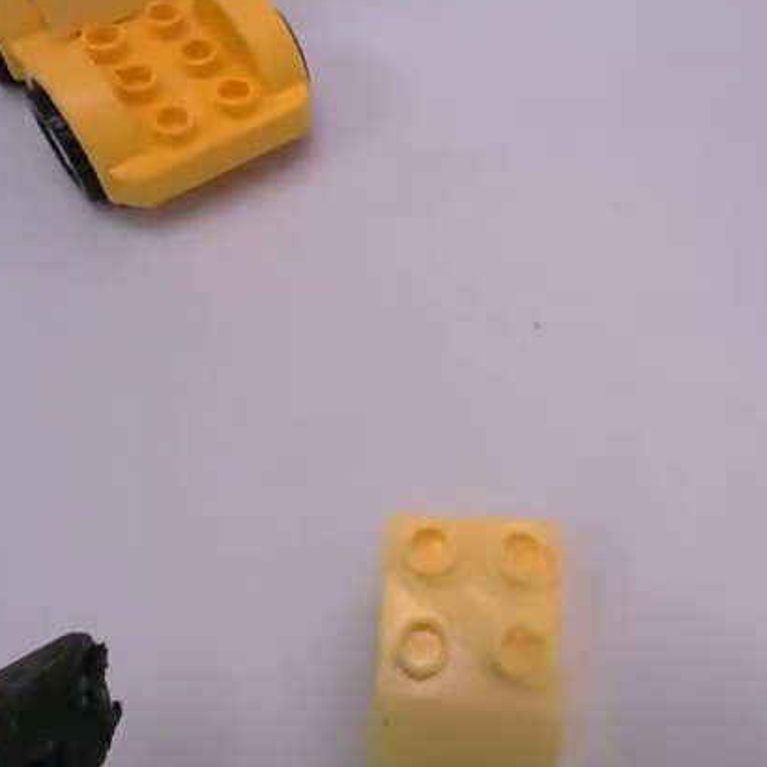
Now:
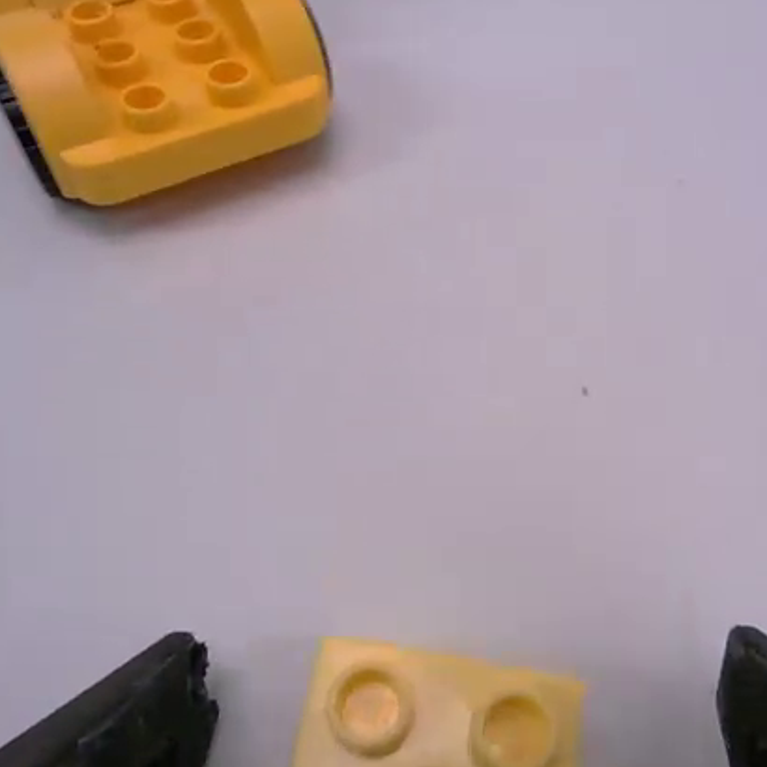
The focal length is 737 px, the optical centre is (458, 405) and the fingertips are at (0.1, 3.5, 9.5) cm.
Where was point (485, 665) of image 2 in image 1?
[497, 518]
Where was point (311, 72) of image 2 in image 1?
[297, 80]
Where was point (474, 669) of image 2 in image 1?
[490, 522]
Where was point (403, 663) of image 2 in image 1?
[444, 524]
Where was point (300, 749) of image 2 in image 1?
[386, 581]
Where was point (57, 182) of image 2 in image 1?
[105, 192]
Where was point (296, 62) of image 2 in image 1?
[284, 73]
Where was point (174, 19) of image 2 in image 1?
[171, 36]
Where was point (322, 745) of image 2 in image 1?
[401, 575]
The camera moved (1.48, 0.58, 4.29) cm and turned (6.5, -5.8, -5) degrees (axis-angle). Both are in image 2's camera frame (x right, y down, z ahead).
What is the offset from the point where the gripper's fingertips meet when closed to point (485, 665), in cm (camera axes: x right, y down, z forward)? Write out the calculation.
Match in image 1: (497, 518)
Lens distortion: small
Without the rotation = (497, 518) rotated by (-6.5, 5.8, 5) degrees = (560, 613)
Parallax in x = 560 - 485 = 75 px
Pixels from centre = 560 - 458 = 102 px
Depth = (focal length × move right - pixels from centre × move ahead) / parallax = (737 × 1.48 - 102 × 4.29) / 75 = (1090.76 - 437.58) / 75 = 653.18 / 75 = 8.7 cm
Right of the camera = (x - centre x) × depth / focal length = (485 - 458) × 8.7 / 737 = 0.3 cm
Down from the camera = (y - centre y) × depth / focal length = (665 - 405) × 8.7 / 737 = 3.1 cm
Offset = (right, down, depth) - fingertips = (0.3, 3.1, 8.7) - (0.1, 3.5, 9.5) = (0.2, -0.4, -0.8) cm
Between the fingers? yes
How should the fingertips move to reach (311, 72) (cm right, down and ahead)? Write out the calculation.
Match in image 1: (297, 80)
Lens distortion: small
Without the rotation = (297, 80) rotated by (-6.5, 5.8, 5) degrees = (402, 171)
Parallax in y = 171 - 72 = 99 px
Pixels from centre = 171 - 405 = -234 px
Depth = (focal length × move down - pixels from centre × move ahead) / parallax = (737 × 0.58 - (-234) × 4.29) / 99 = (427.46 - (-1003.86)) / 99 = 1431.32 / 99 = 14.5 cm
Right of the camera = (x - centre x) × depth / focal length = (311 - 458) × 14.5 / 737 = -2.9 cm
Down from the camera = (y - centre y) × depth / focal length = (72 - 405) × 14.5 / 737 = -6.6 cm
Offset = (right, down, depth) - fingertips = (-2.9, -6.6, 14.5) - (0.1, 3.5, 9.5) = (-3.0, -10.1, 5.0) cm
Between the fingers? no
